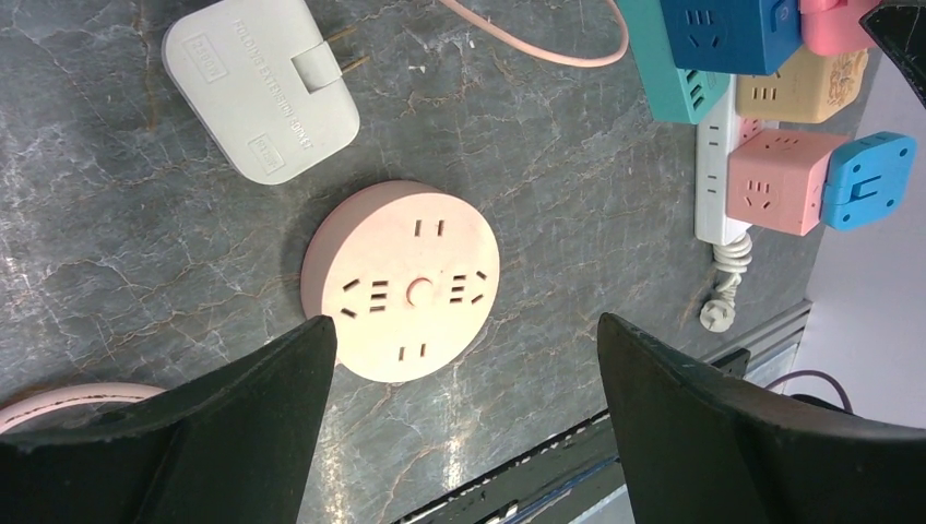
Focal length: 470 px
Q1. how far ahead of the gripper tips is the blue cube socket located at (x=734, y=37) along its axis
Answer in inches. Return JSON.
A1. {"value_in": 6.7}

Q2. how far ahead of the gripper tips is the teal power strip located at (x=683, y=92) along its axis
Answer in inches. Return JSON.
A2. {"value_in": 7.9}

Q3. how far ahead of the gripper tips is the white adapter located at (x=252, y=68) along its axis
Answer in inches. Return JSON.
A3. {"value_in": 3.3}

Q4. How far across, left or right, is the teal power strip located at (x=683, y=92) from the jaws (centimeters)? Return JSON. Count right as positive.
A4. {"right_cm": 14.3}

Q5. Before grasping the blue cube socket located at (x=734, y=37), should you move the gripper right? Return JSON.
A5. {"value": true}

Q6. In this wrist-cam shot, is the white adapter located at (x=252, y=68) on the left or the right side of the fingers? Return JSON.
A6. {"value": "left"}

